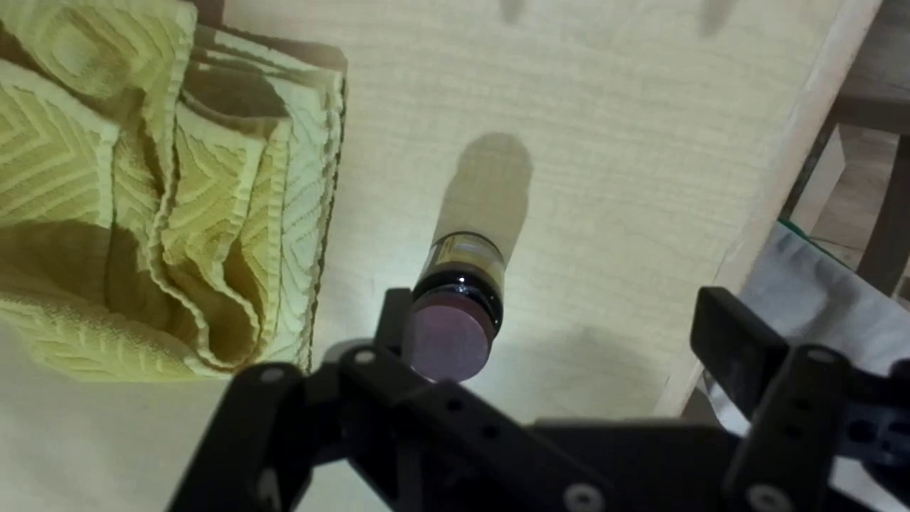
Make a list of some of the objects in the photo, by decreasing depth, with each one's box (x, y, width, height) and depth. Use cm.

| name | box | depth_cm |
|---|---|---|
| gray cloth | [707, 224, 203, 287] | 38.5 |
| yellow towel | [0, 0, 341, 380] | 29.1 |
| dark bottle | [404, 232, 101, 150] | 21.9 |

